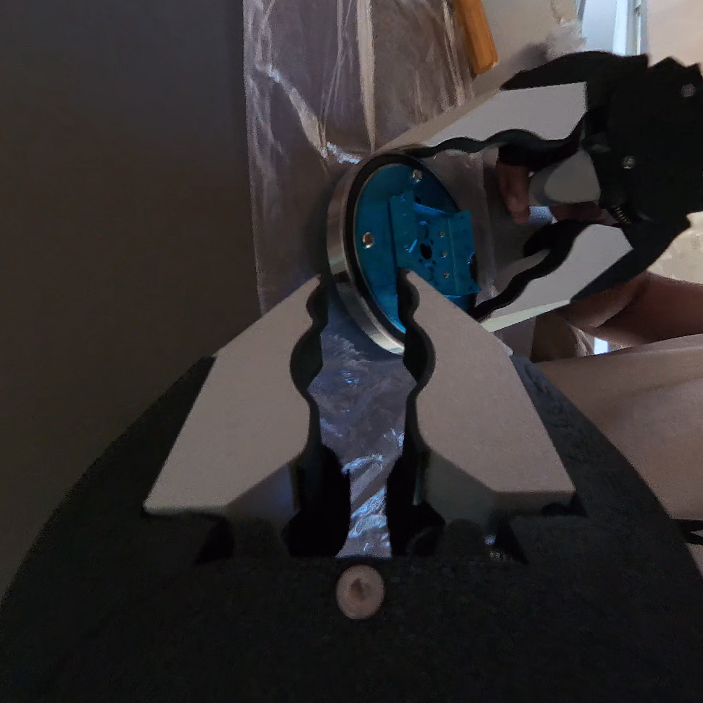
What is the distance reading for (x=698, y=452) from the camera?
30.3cm

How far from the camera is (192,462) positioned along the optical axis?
0.241 ft

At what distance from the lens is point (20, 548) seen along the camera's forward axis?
0.331 ft

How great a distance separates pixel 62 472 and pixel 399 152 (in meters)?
0.170

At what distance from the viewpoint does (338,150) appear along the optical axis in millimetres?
173

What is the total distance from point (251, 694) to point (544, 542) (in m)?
0.042

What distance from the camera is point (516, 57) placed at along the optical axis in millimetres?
313

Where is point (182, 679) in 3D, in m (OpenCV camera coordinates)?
(-0.018, 0.034, 0.047)

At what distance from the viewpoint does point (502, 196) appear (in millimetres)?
263

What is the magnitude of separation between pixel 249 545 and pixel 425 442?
33mm

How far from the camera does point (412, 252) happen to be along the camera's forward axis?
0.170 m

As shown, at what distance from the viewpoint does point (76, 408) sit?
108 millimetres

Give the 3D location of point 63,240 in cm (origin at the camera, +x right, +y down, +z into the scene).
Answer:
(-7.5, -3.1, 10.7)

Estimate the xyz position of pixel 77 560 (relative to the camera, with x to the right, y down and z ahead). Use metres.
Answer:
(-0.038, 0.029, 0.061)

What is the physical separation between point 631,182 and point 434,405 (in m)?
0.179

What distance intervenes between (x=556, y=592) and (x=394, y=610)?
2.0 centimetres

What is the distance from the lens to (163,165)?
4.88 inches
